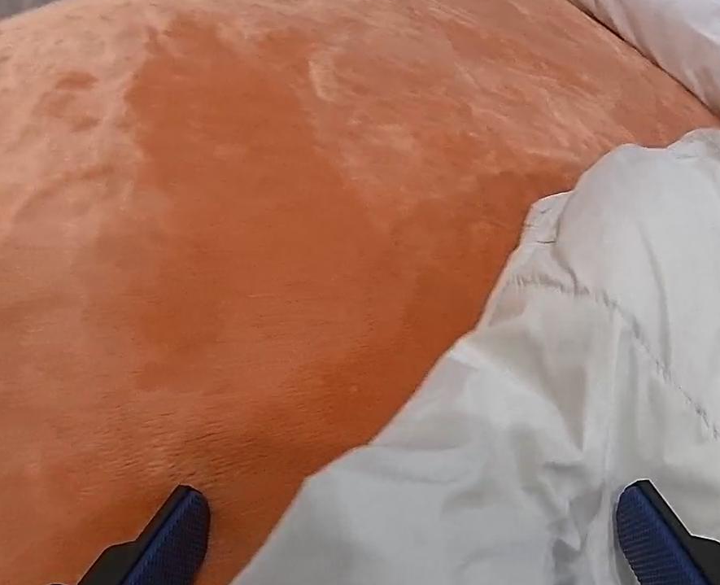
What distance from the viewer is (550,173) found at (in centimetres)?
26.4

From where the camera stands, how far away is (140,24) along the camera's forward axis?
0.759ft

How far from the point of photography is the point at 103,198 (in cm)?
14.9

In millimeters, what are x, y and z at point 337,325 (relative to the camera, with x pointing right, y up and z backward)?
(-7, -9, -148)

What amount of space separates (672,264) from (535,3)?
0.646m

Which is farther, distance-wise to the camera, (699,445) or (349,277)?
(349,277)

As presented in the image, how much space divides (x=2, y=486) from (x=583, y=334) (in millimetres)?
150

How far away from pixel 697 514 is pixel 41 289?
0.190 m

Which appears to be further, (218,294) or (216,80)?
(216,80)

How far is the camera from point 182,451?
0.109 m

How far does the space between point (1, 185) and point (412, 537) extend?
0.167 m

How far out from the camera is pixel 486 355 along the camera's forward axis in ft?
0.417

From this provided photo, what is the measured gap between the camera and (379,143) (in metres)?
0.219

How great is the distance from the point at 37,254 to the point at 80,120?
7.1 cm

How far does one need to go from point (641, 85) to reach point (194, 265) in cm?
63.3

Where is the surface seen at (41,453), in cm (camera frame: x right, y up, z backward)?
(-7.5, -3.4, -9.6)

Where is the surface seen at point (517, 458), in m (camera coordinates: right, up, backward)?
(0.035, -0.037, -0.105)

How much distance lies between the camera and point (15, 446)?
0.094m

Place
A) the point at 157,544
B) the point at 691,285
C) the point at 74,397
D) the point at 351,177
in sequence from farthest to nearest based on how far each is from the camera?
the point at 351,177 > the point at 691,285 > the point at 74,397 > the point at 157,544

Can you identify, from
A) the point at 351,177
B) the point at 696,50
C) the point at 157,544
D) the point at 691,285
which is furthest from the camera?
the point at 696,50

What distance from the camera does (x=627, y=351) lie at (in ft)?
0.399

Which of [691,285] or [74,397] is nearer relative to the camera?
[74,397]

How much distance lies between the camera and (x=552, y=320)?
0.130 meters
